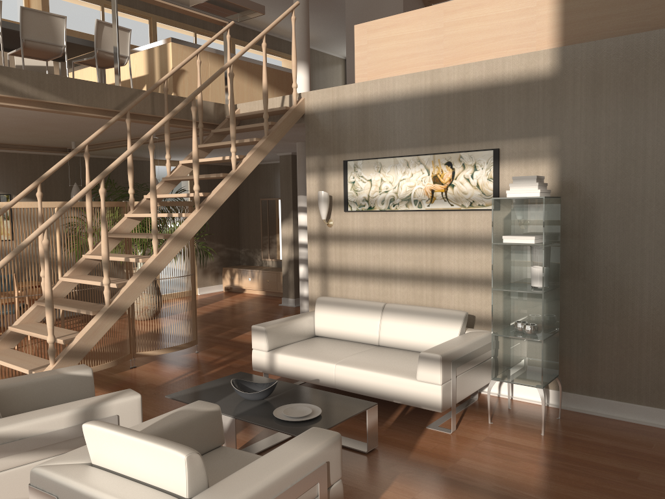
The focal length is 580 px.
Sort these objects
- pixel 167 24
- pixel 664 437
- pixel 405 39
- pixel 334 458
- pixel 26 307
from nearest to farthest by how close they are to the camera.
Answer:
pixel 334 458 → pixel 664 437 → pixel 405 39 → pixel 26 307 → pixel 167 24

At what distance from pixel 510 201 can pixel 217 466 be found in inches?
110

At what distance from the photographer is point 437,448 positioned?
3691 millimetres

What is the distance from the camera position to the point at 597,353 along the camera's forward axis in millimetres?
4228

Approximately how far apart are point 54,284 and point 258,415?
2388 mm

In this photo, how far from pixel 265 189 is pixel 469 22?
643cm

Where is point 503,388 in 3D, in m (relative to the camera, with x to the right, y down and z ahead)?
(1.39, 1.13, 4.67)

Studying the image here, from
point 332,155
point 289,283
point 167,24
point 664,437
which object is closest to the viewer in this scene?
point 664,437

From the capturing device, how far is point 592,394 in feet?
14.0

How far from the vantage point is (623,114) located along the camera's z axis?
13.2 feet

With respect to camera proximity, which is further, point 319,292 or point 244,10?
point 244,10

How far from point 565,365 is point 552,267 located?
2.96 ft

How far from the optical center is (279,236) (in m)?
10.6

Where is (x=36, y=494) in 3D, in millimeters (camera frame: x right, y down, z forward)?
(-1131, 937, 2201)

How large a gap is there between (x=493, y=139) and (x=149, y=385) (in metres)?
3.62

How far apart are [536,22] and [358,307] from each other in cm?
270

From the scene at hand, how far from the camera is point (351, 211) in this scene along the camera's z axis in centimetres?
547

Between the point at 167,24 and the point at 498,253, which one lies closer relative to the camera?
the point at 498,253

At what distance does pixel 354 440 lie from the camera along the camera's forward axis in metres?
3.81

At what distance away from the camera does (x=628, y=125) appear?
4.00 meters

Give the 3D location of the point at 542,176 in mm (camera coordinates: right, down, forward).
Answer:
(1446, -503, 3965)

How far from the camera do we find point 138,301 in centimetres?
797

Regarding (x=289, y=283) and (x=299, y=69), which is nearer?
(x=299, y=69)
